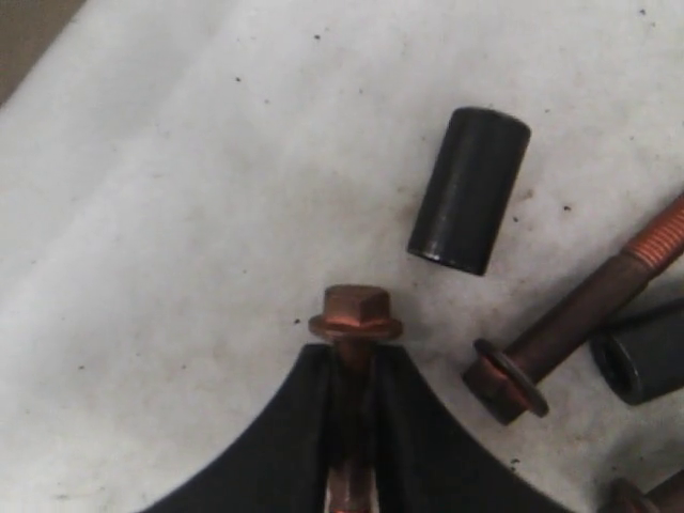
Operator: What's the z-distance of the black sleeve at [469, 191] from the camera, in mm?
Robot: about 124 millimetres
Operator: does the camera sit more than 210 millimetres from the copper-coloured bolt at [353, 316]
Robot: no
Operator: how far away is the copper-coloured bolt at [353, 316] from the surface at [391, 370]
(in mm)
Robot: about 19 millimetres
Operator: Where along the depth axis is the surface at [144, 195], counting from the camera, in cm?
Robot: about 13.9 centimetres
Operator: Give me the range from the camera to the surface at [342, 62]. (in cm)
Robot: about 13.9 centimetres
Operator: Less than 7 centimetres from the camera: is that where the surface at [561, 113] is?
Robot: no
